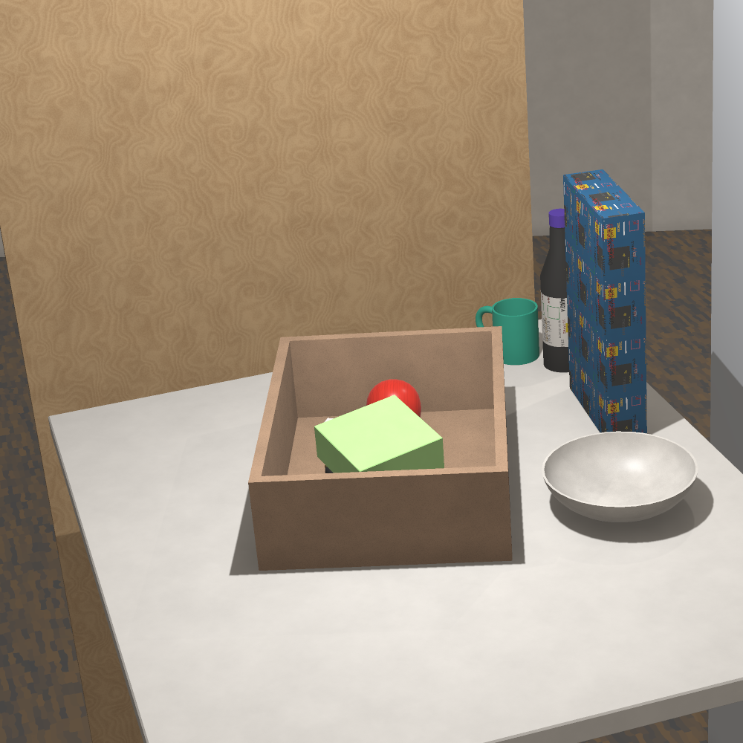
Going straight from the bowl at (620, 475) to the box at (605, 301) covers 0.22 metres.
The surface at (313, 537) lies at a distance from the mug at (515, 328) of about 0.58 metres.
From the surface at (638, 306) to the surface at (598, 365) it is 0.10 metres.
The distance between the camera and the surface at (656, 39) comes out to 5.10 metres.
The depth of the box at (605, 301) is 2.23 metres.
The estimated distance from the surface at (34, 660) to the surface at (544, 472) is 1.70 metres.
The straight-line distance between the surface at (335, 377) and the surface at (656, 39) is 2.98 metres.
The mug at (515, 328) is at a depth of 2.53 metres.
